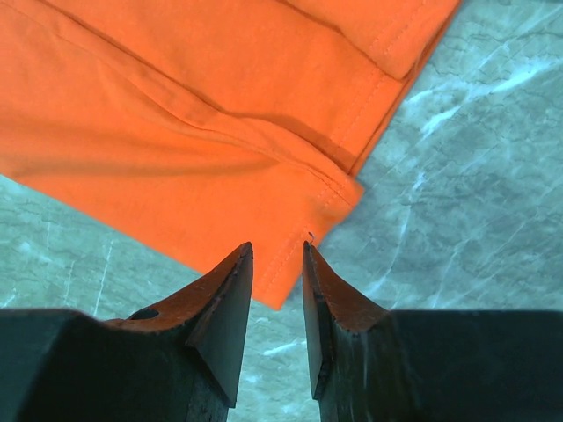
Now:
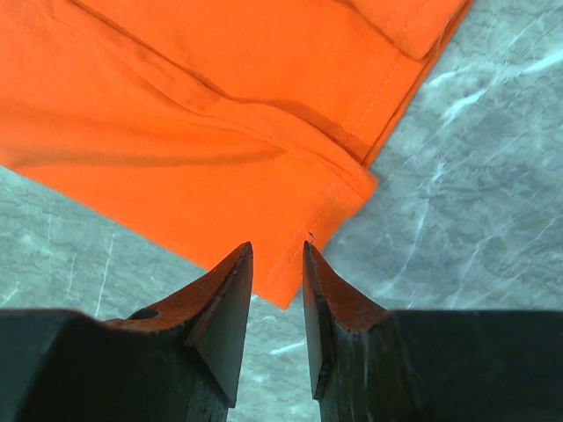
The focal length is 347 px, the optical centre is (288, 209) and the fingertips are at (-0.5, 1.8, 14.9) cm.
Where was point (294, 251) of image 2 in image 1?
[286, 255]
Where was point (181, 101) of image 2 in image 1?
[180, 115]
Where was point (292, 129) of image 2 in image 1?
[284, 142]
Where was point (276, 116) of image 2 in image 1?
[269, 130]
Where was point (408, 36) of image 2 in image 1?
[389, 58]
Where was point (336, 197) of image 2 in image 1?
[325, 204]
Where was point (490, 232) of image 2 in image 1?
[467, 236]
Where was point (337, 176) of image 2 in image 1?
[326, 185]
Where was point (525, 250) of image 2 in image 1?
[499, 252]
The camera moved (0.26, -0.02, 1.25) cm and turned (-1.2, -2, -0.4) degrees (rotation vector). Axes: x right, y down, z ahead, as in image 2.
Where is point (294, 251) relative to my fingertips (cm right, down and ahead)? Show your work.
In image 1: (286, 255)
Lens distortion: small
Without the rotation = (286, 255) rotated by (1.2, 2, 0.4) degrees = (298, 248)
Shift in x = 298 − 294 = 4 px, too small to triangulate
Depth by eye ≈ 19.6 cm
Right of the camera = (x − centre x) × depth ÷ focal length = (294 − 288) × 19.6 ÷ 347 = 0.3 cm
Down from the camera = (y − centre y) × depth ÷ focal length = (251 − 209) × 19.6 ÷ 347 = 2.4 cm
From the fingertips = (right, down, depth) − fingertips = (0.3, 2.4, 19.6) − (-0.5, 1.8, 14.9) = (0.8, 0.6, 4.7) cm
Between the fingers? no
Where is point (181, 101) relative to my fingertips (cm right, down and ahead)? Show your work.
In image 1: (180, 115)
Lens distortion: small
Without the rotation = (180, 115) rotated by (1.2, 2, 0.4) degrees = (193, 107)
Shift in x = 193 − 181 = 12 px
Pixels from centre = 193 − 288 = -95 px
Depth = (focal length × move right − pixels from centre × move ahead) ÷ shift = (347 × 0.26 − (-95) × 1.25) ÷ 12 = (90.22 − (-118.75)) ÷ 12 = 208.97 ÷ 12 = 17.4 cm
Right of the camera = (x − centre x) × depth ÷ focal length = (181 − 288) × 17.4 ÷ 347 = -5.4 cm
Down from the camera = (y − centre y) × depth ÷ focal length = (101 − 209) × 17.4 ÷ 347 = -5.4 cm
From the fingertips = (right, down, depth) − fingertips = (-5.4, -5.4, 17.4) − (-0.5, 1.8, 14.9) = (-4.9, -7.2, 2.5) cm
Between the fingers? no
